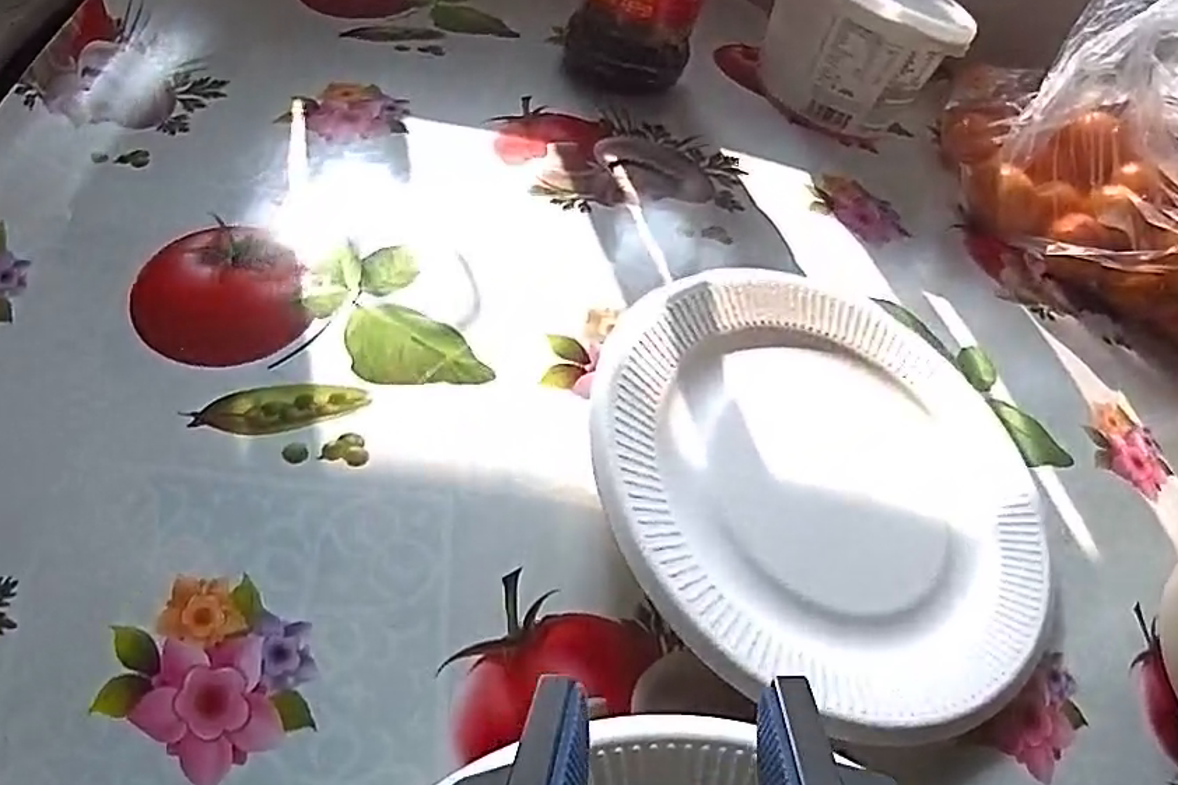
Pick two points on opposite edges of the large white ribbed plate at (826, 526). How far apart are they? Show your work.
Actual size ≈ 17.7 cm
Edges: (636, 301), (1003, 709)
Size in the image = √((1003 - 636)² + (709 - 301)²) = 549 px
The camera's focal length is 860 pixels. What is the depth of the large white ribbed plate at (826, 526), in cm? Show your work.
Distance from the camera = focal length · actual size / size in the image = 860 · 17.7 / 549 = 27.7 cm
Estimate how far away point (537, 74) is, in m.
0.398
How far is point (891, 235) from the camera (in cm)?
40.7
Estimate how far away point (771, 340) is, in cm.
30.9
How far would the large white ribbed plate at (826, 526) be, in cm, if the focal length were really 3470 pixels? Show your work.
Distance from the camera = focal length · actual size / size in the image = 3470 · 17.7 / 549 = 111.9 cm
